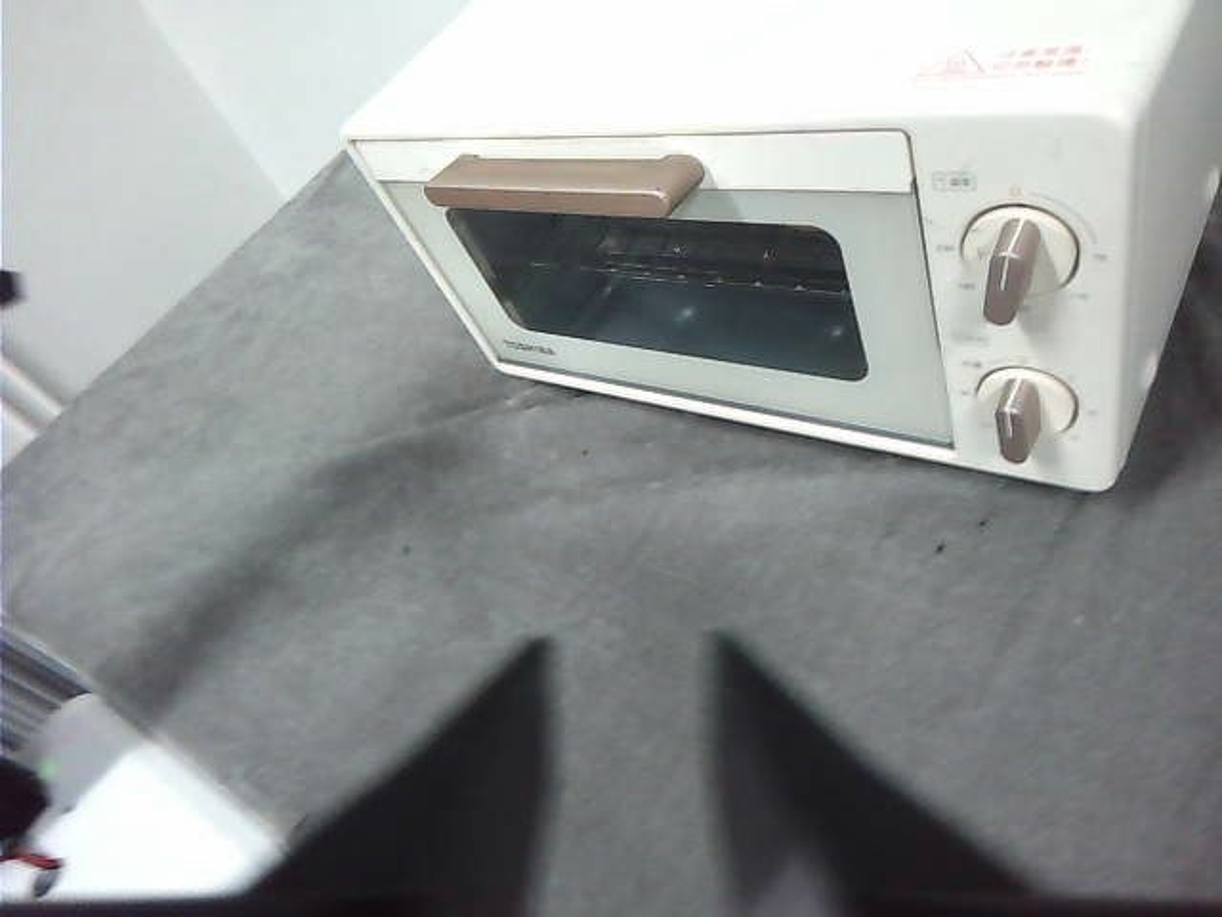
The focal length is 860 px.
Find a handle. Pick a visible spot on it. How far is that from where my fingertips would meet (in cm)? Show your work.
Where the fingertips would meet: pixel (633, 662), depth ≈ 12.3 cm
Handle: pixel (541, 186), depth ≈ 36.0 cm
Ahead = object depth - fingertip depth = 36.0 - 12.3 = 23.7 cm
Right of the fingertips ≈ -3.6 cm
Down from the fingertips ≈ -14.2 cm
Total distance = sqrt(ahead^2 + right^2 + down^2) = sqrt(23.7^2 + (-3.6)^2 + (-14.2)^2) = 27.9 cm
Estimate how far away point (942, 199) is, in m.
0.286
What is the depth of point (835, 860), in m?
0.070
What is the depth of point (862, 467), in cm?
44.2
